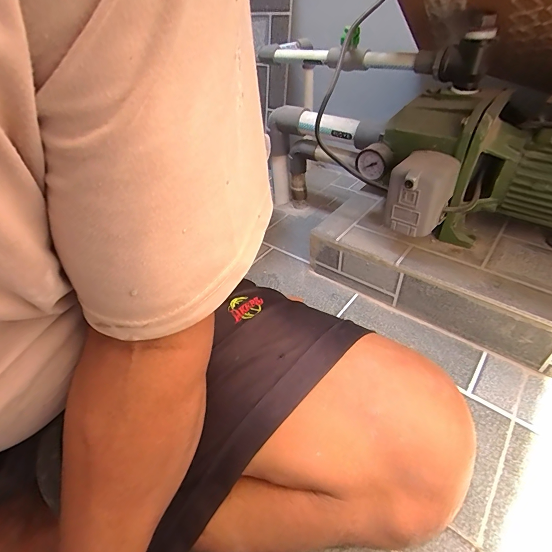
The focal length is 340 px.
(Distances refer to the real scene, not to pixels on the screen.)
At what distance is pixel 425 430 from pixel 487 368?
29.5cm

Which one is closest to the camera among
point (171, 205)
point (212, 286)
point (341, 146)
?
point (171, 205)

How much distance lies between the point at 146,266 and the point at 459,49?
1.711ft

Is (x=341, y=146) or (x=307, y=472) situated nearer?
(x=307, y=472)

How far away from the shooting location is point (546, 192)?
437 millimetres

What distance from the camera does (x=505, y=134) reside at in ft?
1.444

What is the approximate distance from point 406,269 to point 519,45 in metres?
0.359

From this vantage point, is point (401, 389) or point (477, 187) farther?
point (477, 187)

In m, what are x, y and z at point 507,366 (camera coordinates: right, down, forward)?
(0.316, 0.123, 0.462)

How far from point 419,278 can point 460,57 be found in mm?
305

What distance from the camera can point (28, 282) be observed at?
15.8 cm

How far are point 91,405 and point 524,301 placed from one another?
48.0 cm

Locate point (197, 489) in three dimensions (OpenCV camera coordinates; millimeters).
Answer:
(-58, 160, 254)

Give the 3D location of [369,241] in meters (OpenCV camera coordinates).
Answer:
(0.148, -0.055, 0.537)

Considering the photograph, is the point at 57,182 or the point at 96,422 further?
the point at 96,422

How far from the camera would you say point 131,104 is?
11.6 cm

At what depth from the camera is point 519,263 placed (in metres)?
0.482

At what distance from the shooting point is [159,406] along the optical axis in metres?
0.213

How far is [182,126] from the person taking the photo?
13.4 centimetres

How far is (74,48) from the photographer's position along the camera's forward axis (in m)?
0.102

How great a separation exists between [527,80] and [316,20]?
42.2cm

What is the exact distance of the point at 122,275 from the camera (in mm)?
161

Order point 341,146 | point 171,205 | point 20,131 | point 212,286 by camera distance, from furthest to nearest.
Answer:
point 341,146 → point 212,286 → point 171,205 → point 20,131
